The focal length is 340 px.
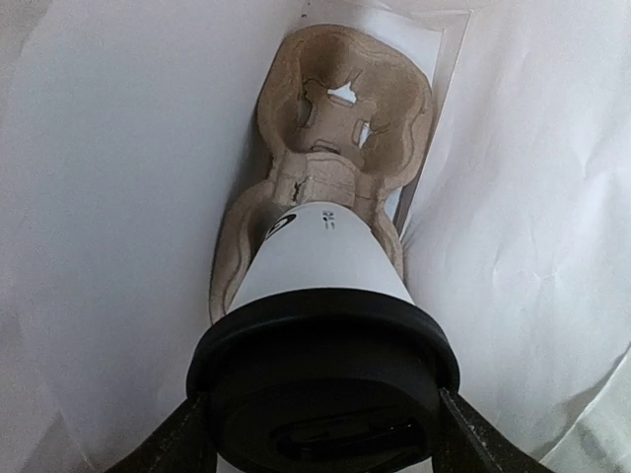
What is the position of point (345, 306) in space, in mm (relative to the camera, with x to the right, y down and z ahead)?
(6, 18, 81)

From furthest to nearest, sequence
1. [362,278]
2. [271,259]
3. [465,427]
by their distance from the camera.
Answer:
1. [271,259]
2. [362,278]
3. [465,427]

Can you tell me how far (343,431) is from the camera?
0.267ft

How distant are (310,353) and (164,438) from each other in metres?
0.04

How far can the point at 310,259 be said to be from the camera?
0.389 feet

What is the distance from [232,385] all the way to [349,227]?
0.09 metres

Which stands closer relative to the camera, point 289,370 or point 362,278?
point 289,370

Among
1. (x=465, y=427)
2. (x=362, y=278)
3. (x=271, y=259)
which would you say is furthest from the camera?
(x=271, y=259)

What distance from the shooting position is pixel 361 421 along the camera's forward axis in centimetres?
7.9

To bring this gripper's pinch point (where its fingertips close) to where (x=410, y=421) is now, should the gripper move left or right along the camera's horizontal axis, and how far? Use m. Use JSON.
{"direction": "right", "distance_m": 0.023}

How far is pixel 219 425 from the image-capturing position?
0.08 metres

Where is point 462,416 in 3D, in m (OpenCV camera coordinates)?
(0.038, 0.048, 0.074)

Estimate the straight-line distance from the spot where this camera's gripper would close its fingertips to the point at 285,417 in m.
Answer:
0.02

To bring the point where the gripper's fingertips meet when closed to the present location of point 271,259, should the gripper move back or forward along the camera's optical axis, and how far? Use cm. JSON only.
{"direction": "forward", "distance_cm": 3.7}

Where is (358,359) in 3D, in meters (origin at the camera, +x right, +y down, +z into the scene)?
(0.009, 0.029, 0.075)

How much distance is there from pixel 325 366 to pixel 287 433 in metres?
0.03

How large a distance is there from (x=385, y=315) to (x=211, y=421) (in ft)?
0.18

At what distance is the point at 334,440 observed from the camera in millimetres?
84

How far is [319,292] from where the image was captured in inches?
3.35

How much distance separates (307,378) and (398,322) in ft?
0.09

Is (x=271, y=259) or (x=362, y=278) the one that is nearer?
(x=362, y=278)

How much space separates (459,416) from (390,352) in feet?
0.09

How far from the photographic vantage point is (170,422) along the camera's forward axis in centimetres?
7.1

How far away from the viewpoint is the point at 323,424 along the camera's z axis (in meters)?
0.08

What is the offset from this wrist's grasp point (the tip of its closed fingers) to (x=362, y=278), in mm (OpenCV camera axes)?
(12, -40, 16)

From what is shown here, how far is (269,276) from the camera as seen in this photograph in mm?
115
